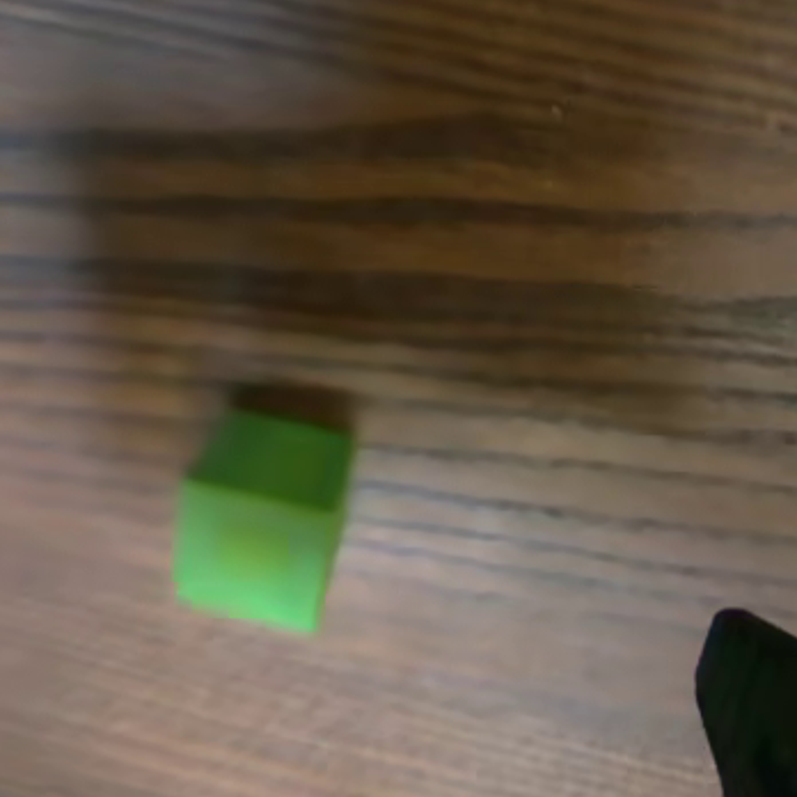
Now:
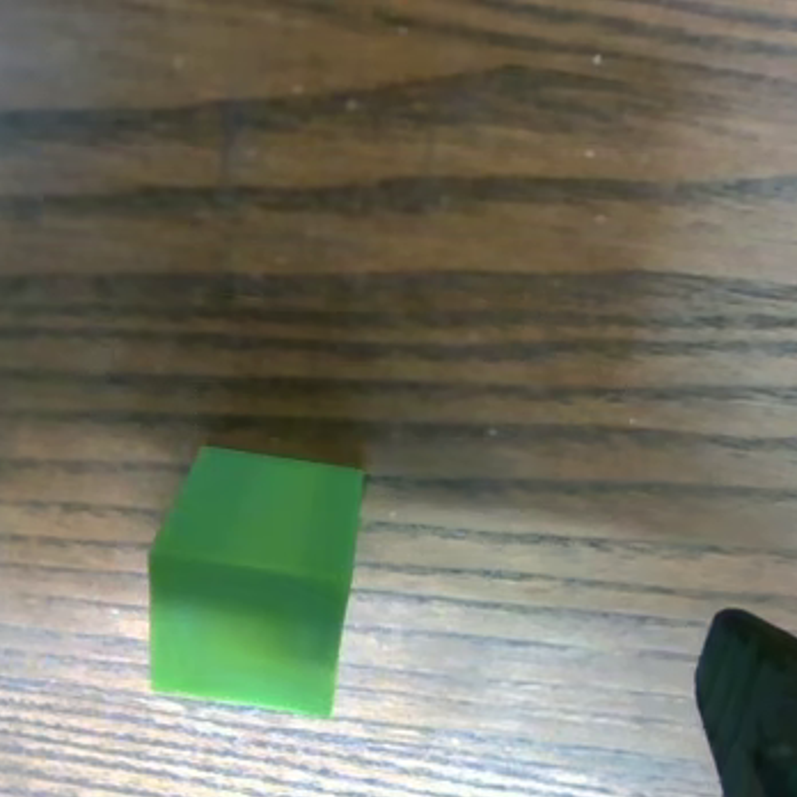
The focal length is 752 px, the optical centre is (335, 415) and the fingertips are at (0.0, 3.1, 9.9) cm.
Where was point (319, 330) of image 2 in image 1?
[326, 318]
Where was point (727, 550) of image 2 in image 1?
[663, 526]
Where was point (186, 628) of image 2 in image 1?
[205, 556]
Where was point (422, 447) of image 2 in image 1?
[407, 420]
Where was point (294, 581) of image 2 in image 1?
[291, 518]
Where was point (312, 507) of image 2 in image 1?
[309, 464]
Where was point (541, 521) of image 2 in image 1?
[506, 490]
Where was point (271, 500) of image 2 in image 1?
[277, 456]
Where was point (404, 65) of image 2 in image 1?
[398, 108]
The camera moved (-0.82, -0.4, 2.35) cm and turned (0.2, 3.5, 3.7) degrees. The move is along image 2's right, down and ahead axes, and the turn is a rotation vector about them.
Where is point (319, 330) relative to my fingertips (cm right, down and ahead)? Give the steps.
In image 1: (326, 318)
Lens distortion: small
Without the rotation = (326, 318) rotated by (-0.2, -3.5, -3.7) degrees = (274, 323)
Shift in x = 274 − 319 = -45 px
Pixels from centre = 274 − 335 = -61 px
Depth = (focal length × move right − pixels from centre × move ahead) / shift = (752 × (-0.82) − (-61) × 2.35) / (-45) = (-616.64 − (-143.35)) / (-45) = -473.29 / (-45) = 10.5 cm
Right of the camera = (x − centre x) × depth / focal length = (319 − 335) × 10.5 / 752 = -0.2 cm
Down from the camera = (y − centre y) × depth / focal length = (330 − 415) × 10.5 / 752 = -1.2 cm
Offset = (right, down, depth) − fingertips = (-0.2, -1.2, 10.5) − (0.0, 3.1, 9.9) = (-0.2, -4.3, 0.6) cm
Between the fingers? no
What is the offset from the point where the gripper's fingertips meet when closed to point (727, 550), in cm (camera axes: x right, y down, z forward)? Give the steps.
In image 1: (663, 526)
Lens distortion: small
Without the rotation = (663, 526) rotated by (-0.2, -3.5, -3.7) degrees = (616, 507)
Shift in x = 616 − 727 = -111 px
Pixels from centre = 616 − 335 = 281 px
Depth = (focal length × move right − pixels from centre × move ahead) / shift = (752 × (-0.82) − 281 × 2.35) / (-111) = (-616.64 − 660.35) / (-111) = -1276.99 / (-111) = 11.5 cm
Right of the camera = (x − centre x) × depth / focal length = (727 − 335) × 11.5 / 752 = 6.0 cm
Down from the camera = (y − centre y) × depth / focal length = (550 − 415) × 11.5 / 752 = 2.1 cm
Offset = (right, down, depth) − fingertips = (6.0, 2.1, 11.5) − (0.0, 3.1, 9.9) = (6.0, -1.0, 1.6) cm
Between the fingers? no
